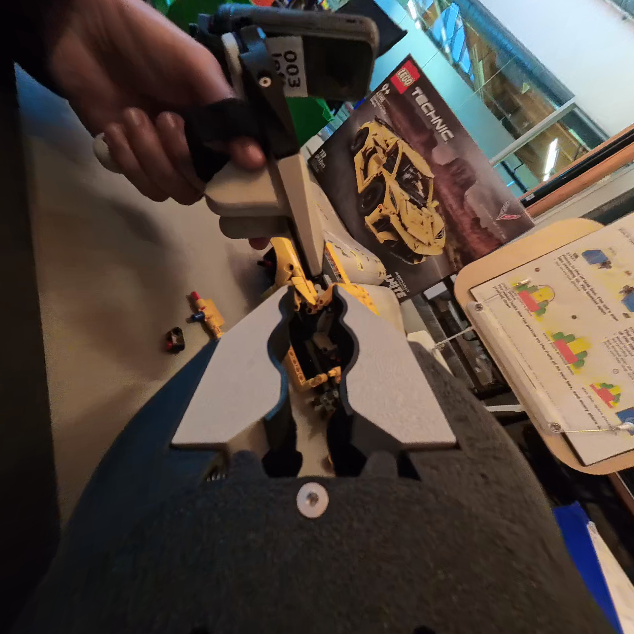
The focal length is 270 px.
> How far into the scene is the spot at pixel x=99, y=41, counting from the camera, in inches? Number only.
5.8
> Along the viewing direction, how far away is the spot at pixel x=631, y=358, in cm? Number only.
37.0
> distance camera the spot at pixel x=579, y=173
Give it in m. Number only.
1.181
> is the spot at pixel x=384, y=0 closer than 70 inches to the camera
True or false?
false
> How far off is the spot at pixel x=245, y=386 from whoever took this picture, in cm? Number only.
7.7
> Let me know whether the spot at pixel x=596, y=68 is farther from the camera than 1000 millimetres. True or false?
true
